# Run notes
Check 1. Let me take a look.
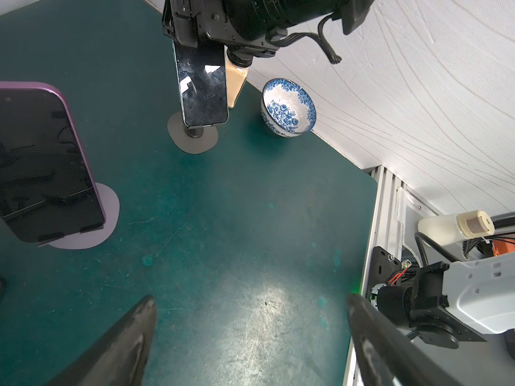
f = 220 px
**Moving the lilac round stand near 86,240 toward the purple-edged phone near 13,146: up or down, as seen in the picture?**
Up

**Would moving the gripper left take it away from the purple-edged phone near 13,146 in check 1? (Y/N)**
N

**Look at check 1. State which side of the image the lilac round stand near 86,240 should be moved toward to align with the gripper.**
Right

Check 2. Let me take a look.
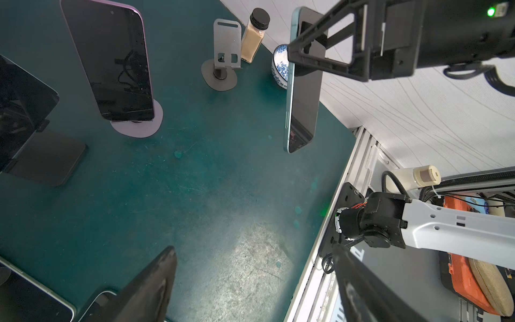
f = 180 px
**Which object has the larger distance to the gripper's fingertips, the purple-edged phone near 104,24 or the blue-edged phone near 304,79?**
The purple-edged phone

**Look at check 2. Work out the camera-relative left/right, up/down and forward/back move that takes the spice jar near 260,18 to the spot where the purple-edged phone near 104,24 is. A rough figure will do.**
0.18 metres to the left, 0.14 metres down, 0.18 metres back

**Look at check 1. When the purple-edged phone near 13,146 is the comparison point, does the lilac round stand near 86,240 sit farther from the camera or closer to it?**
Farther

